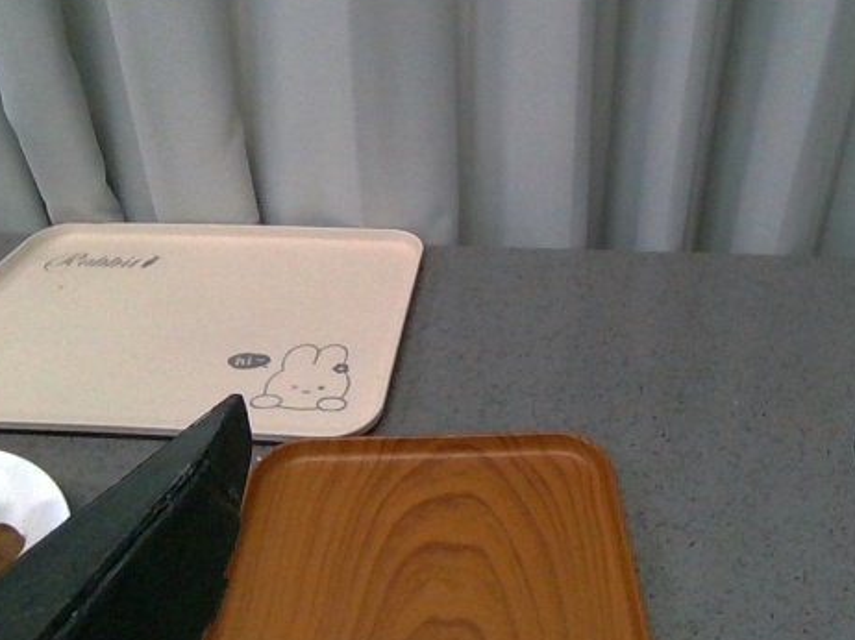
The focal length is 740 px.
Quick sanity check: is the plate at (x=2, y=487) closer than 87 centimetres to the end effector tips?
yep

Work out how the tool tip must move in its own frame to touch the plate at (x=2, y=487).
left by 28.1 centimetres; down by 25.9 centimetres; forward by 21.6 centimetres

